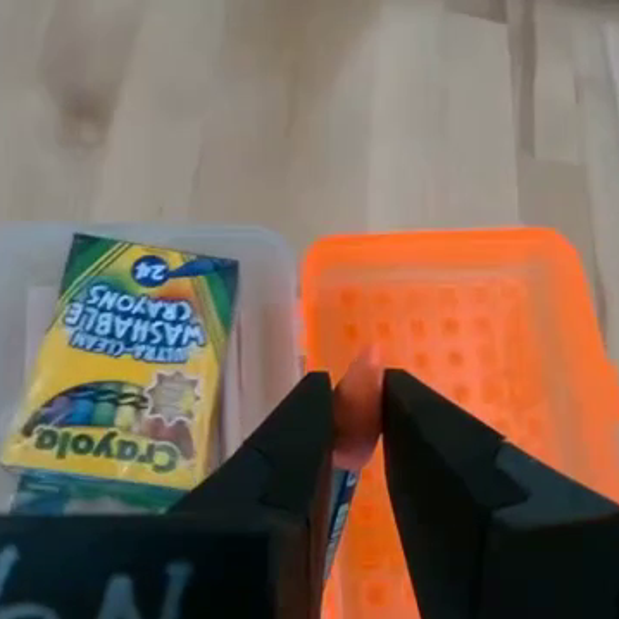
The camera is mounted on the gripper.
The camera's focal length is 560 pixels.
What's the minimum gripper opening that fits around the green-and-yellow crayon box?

0.069 meters.

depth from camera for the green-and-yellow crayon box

0.208 meters.

